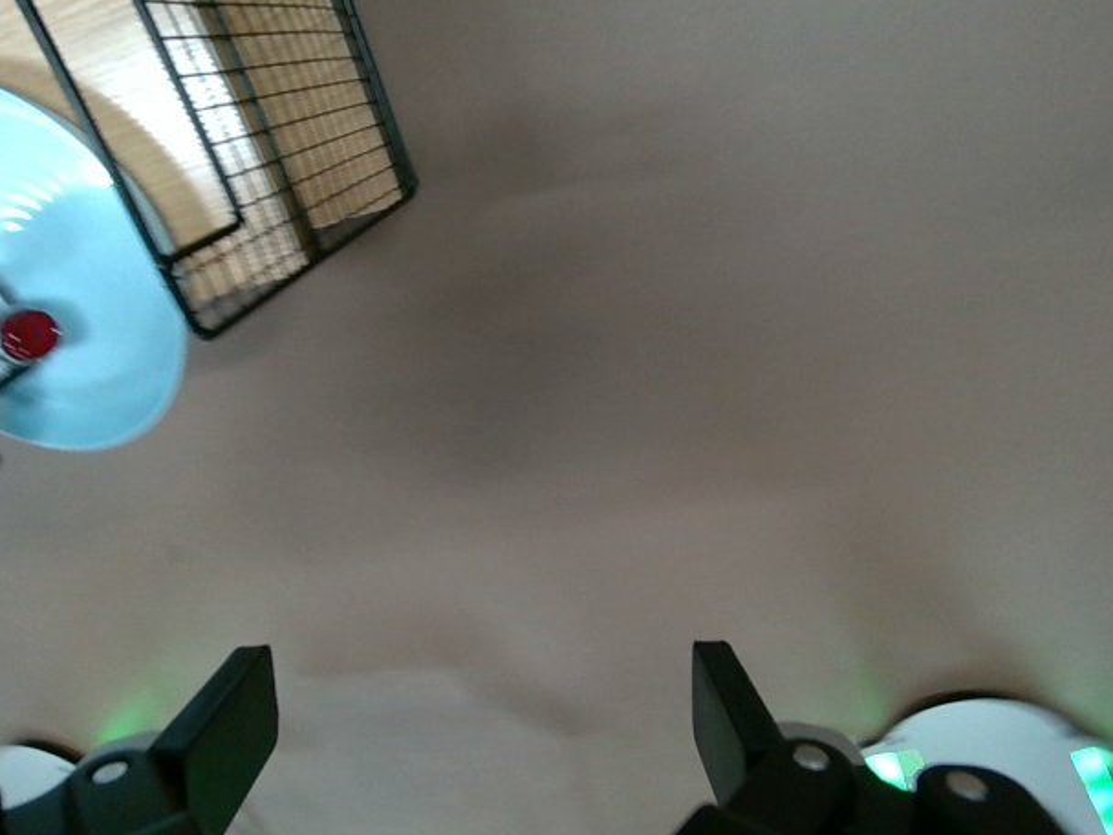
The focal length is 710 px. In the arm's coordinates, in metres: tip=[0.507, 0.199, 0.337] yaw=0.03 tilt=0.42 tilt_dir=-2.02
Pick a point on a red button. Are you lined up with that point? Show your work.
Red button: at (28, 332)
Going straight down, the gripper lands at: (614, 250)
Gap right in the image ≈ -0.324 m
Gap up in the image ≈ -0.024 m
Image right, in the arm's axes = (cos(yaw), sin(yaw)) = (cos(0.03), sin(0.03)) = (1.000, 0.030)
Image up, in the arm's axes = (-sin(yaw), cos(yaw)) = (-0.030, 1.000)
Move = gap right × image right + gap up × image up = -0.324 × (1.000, 0.030) + (-0.024) × (-0.030, 1.000) = (-0.323, -0.034) m
Goal = tip + move = (0.507, 0.199) + (-0.323, -0.034) = (0.184, 0.165) m
Length of the move = √((-0.323)² + (-0.034)²) = 0.325 m
Lined up (within 0.02 m)? 0.325 ≥ 0.02, so no
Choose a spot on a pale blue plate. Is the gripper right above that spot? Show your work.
Pale blue plate: at (37, 222)
Going straight down, the gripper lands at: (614, 250)
Gap right in the image ≈ -0.286 m
Gap up in the image ≈ 0.042 m
Image right, in the arm's axes = (cos(yaw), sin(yaw)) = (cos(0.03), sin(0.03)) = (1.000, 0.030)
Image up, in the arm's axes = (-sin(yaw), cos(yaw)) = (-0.030, 1.000)
Move = gap right × image right + gap up × image up = -0.286 × (1.000, 0.030) + 0.042 × (-0.030, 1.000) = (-0.287, 0.033) m
Goal = tip + move = (0.507, 0.199) + (-0.287, 0.033) = (0.220, 0.232) m
Length of the move = √((-0.287)² + 0.033²) = 0.289 m
Lined up (within 0.02 m)? 0.289 ≥ 0.02, so no
